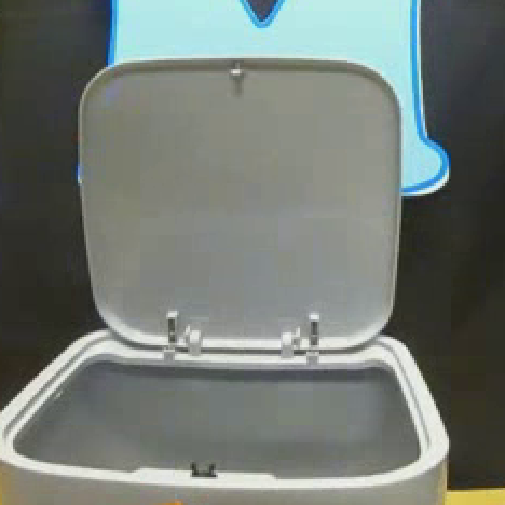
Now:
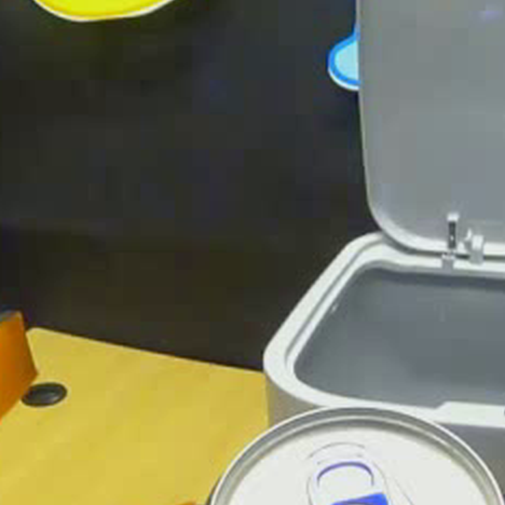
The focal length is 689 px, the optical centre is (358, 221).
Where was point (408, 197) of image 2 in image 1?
[132, 297]
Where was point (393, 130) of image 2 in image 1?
[113, 236]
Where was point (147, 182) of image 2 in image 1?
out of view
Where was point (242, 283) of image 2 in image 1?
out of view
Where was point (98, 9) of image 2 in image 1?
out of view
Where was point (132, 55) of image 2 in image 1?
out of view
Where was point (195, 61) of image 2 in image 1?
out of view
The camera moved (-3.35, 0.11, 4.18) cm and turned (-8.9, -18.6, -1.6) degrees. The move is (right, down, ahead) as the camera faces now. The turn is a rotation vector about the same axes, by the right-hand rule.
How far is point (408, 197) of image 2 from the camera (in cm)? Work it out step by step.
In image 1: (132, 297)
Lens distortion: too large to triangulate
Estimated depth ≈ 40.4 cm
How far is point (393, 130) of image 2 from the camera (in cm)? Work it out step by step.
In image 1: (113, 236)
Lens distortion: too large to triangulate
Estimated depth ≈ 38.7 cm
